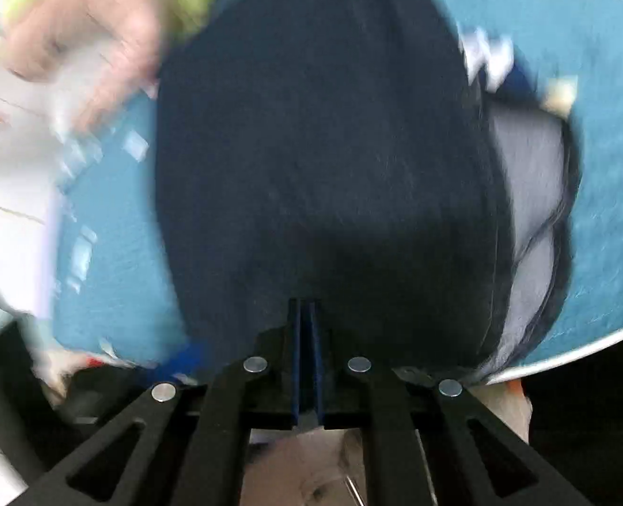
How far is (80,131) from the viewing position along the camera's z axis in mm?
542

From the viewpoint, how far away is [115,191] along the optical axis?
0.434 m

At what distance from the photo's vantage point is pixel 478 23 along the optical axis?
13.9 cm

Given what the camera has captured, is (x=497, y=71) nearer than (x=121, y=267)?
Yes

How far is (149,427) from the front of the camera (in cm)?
5.0

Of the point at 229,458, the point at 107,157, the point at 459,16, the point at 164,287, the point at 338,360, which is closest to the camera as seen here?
the point at 229,458

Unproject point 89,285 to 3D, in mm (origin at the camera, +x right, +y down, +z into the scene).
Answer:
(-415, 68, 432)

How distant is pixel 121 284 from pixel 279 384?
37.2 cm

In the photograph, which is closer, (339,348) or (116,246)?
(339,348)

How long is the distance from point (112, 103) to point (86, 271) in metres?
0.394

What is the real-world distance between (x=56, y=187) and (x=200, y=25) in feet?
2.481

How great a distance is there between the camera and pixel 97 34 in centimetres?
36.2

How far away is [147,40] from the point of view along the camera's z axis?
0.382 m

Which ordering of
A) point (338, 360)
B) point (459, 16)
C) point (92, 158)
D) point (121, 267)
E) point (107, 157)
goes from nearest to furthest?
point (338, 360) → point (459, 16) → point (121, 267) → point (107, 157) → point (92, 158)

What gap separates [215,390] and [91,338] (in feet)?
1.693

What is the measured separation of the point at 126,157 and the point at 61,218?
1.789ft

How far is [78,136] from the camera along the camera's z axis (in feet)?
1.825

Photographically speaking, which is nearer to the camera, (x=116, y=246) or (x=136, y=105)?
(x=116, y=246)

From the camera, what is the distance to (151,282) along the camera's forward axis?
0.292 meters

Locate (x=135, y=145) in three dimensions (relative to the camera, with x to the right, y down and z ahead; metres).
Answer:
(-0.308, -0.186, 0.421)

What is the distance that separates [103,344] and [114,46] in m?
0.600

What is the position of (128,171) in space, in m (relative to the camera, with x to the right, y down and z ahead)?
(-0.312, -0.136, 0.414)

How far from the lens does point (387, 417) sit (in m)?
0.057
